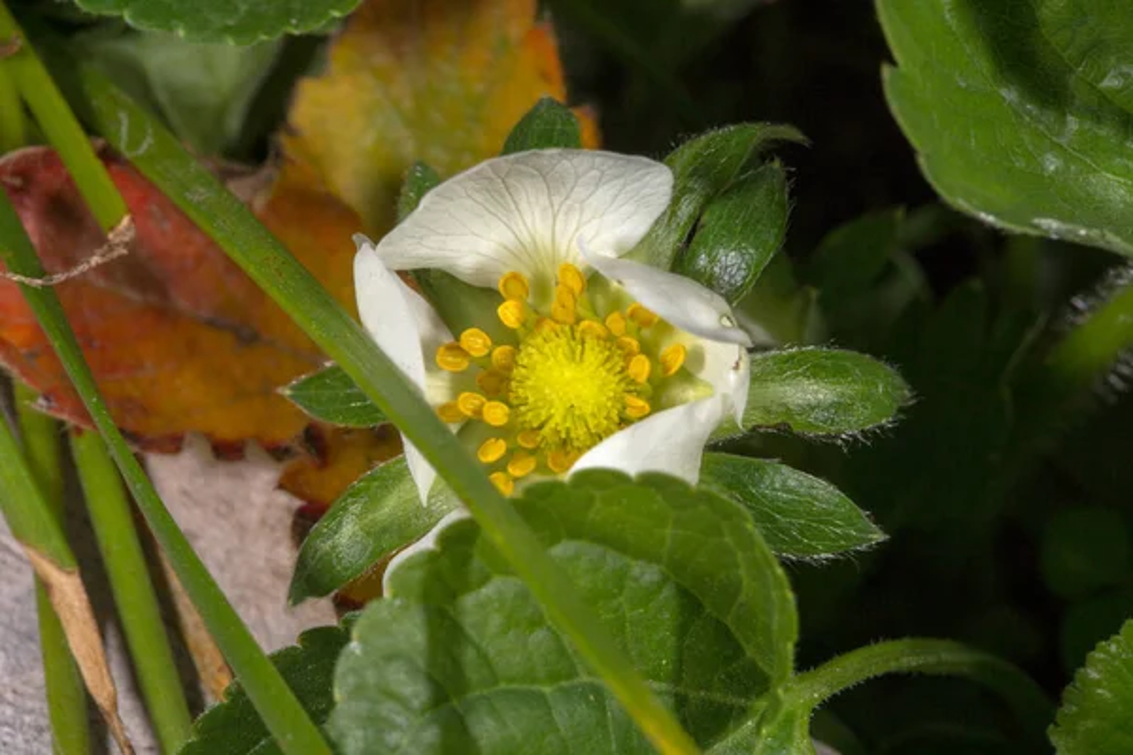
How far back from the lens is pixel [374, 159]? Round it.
14 centimeters
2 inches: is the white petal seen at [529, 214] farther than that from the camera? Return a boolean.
True
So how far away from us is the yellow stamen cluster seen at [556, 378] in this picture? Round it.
12 centimeters
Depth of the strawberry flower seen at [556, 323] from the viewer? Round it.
12 centimeters
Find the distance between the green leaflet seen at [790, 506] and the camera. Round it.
11 centimeters
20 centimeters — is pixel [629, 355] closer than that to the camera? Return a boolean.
True
